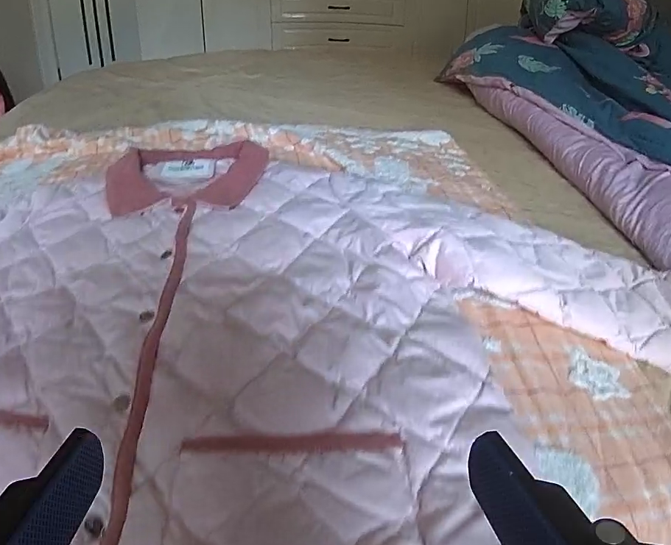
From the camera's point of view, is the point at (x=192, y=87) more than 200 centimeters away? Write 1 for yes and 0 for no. 0
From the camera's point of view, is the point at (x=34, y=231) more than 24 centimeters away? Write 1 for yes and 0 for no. 1
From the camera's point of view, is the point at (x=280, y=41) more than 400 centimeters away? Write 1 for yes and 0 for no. 0
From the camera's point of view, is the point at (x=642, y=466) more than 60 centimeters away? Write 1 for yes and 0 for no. 0
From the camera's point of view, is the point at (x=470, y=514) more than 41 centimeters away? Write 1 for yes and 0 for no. 0
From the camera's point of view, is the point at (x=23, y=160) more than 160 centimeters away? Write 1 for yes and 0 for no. 0
